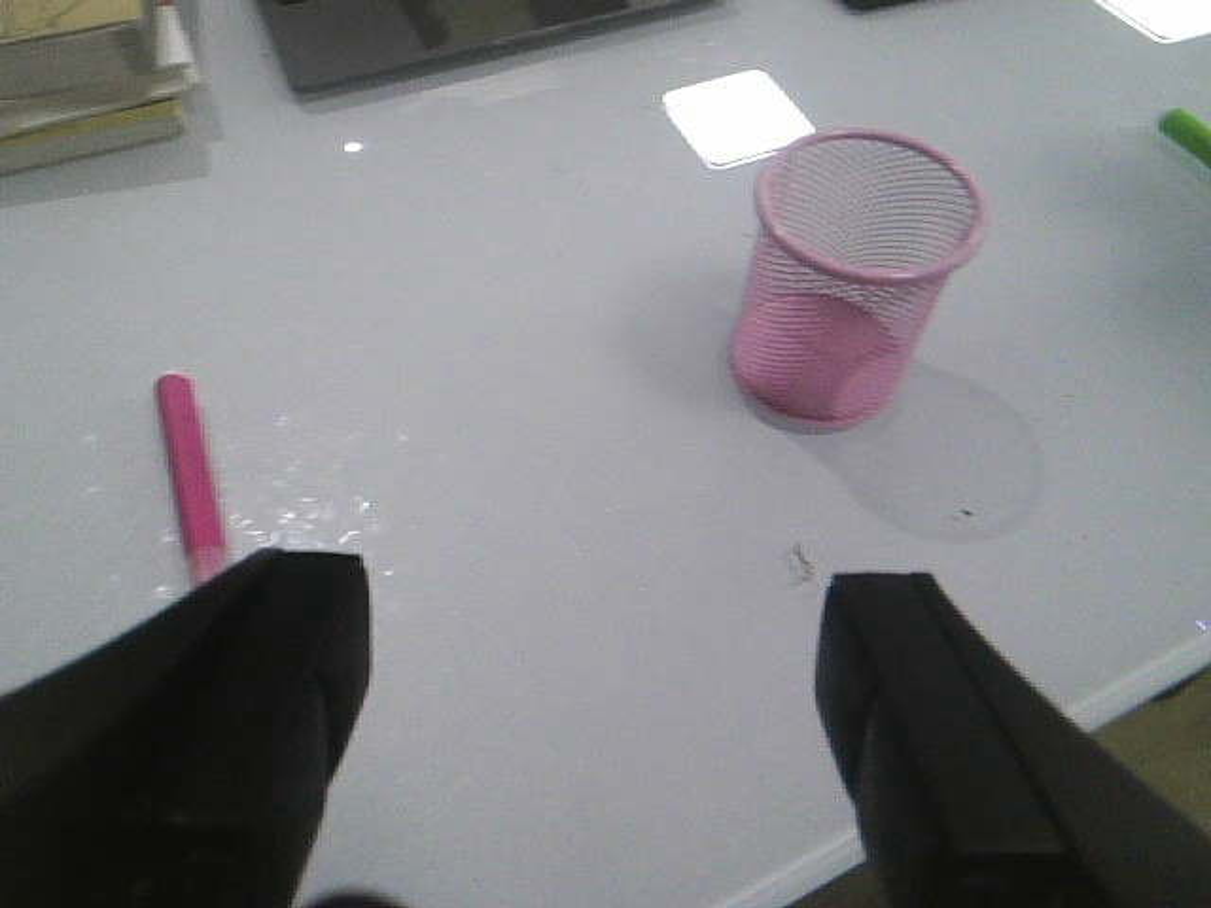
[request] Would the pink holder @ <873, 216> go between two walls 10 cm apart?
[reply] yes
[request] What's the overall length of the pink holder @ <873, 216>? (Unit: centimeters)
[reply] approx. 12.3 cm
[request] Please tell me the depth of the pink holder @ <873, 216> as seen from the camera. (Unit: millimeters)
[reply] approx. 403 mm
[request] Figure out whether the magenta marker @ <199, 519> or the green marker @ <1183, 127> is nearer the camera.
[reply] the magenta marker
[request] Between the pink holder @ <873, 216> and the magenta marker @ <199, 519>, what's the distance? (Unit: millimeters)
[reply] approx. 305 mm
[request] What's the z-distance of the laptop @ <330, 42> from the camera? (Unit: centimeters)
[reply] approx. 56.9 cm
